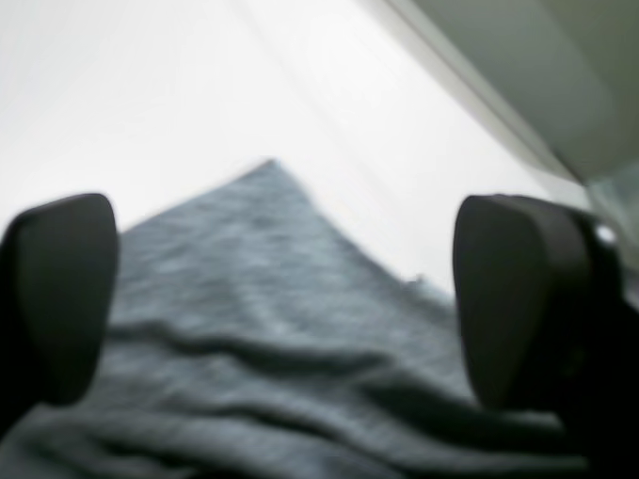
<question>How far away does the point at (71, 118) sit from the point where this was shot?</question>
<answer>About 0.228 metres.</answer>
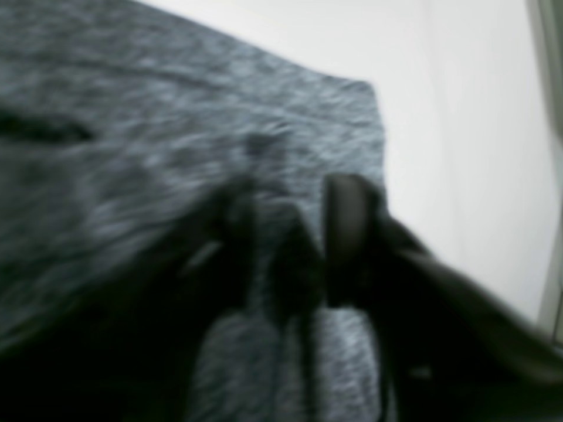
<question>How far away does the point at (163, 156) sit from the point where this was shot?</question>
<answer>About 0.100 metres.</answer>
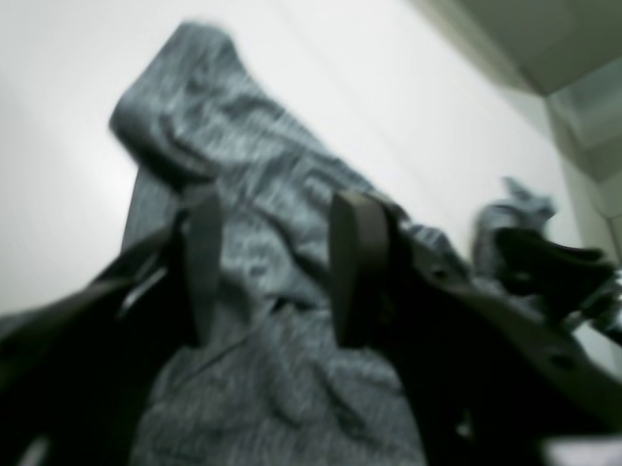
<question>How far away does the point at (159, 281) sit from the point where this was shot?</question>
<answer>About 0.081 metres.</answer>
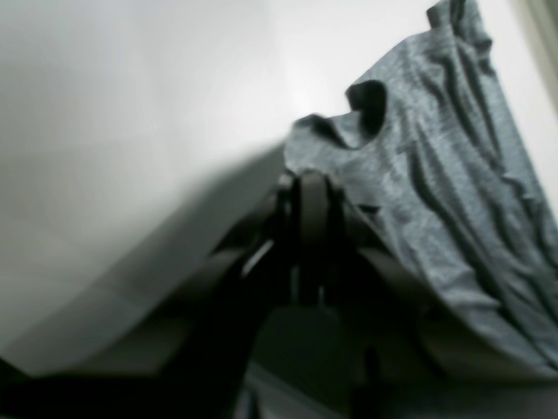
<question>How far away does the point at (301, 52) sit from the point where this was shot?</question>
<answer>About 0.270 metres.</answer>
